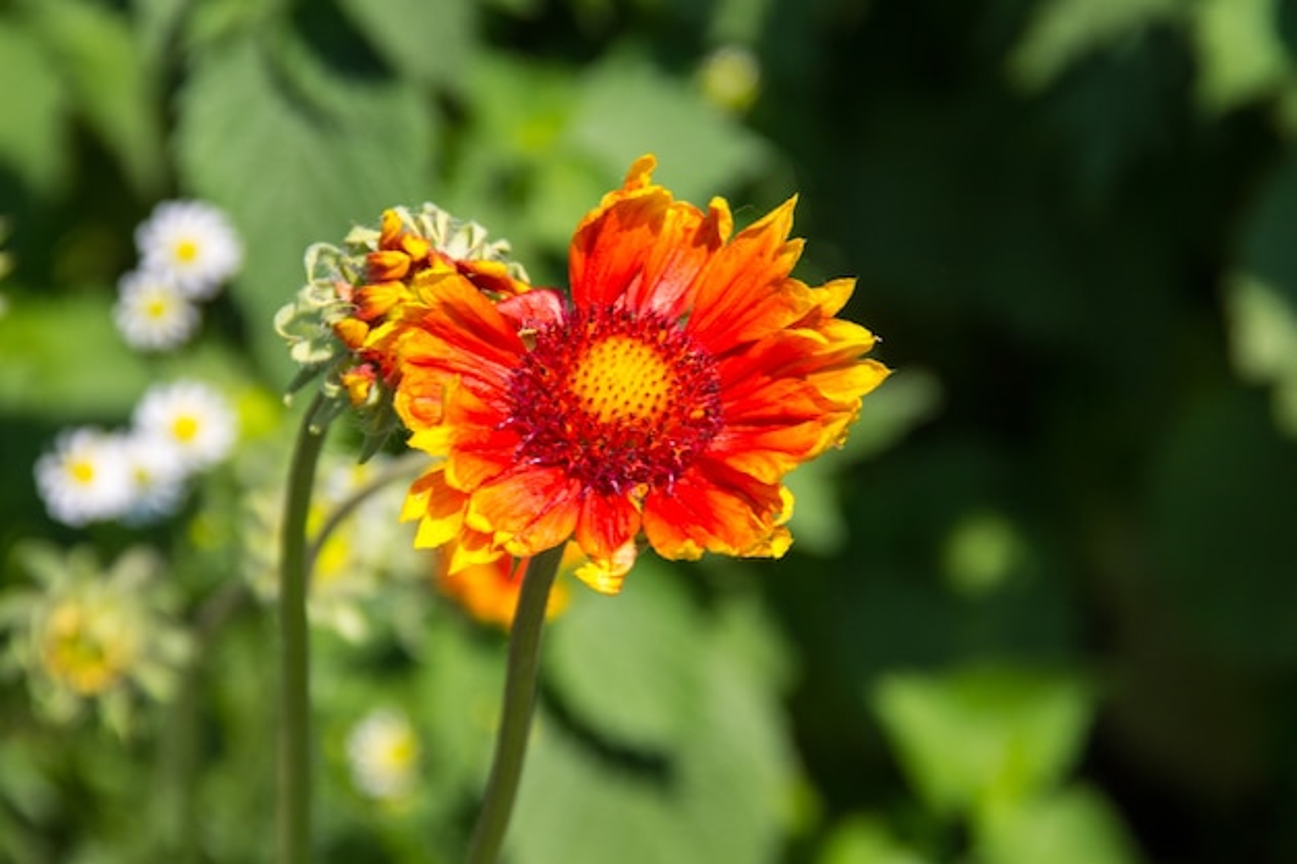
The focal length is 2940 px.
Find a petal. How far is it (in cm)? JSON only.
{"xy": [643, 247], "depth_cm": 40.0}
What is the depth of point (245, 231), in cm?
61.1
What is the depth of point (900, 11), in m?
0.830
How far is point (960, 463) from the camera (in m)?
0.828
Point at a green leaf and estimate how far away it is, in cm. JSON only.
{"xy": [295, 164], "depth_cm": 62.0}
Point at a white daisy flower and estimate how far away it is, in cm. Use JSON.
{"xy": [189, 247], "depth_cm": 63.6}
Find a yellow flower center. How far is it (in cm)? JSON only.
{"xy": [616, 400], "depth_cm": 41.0}
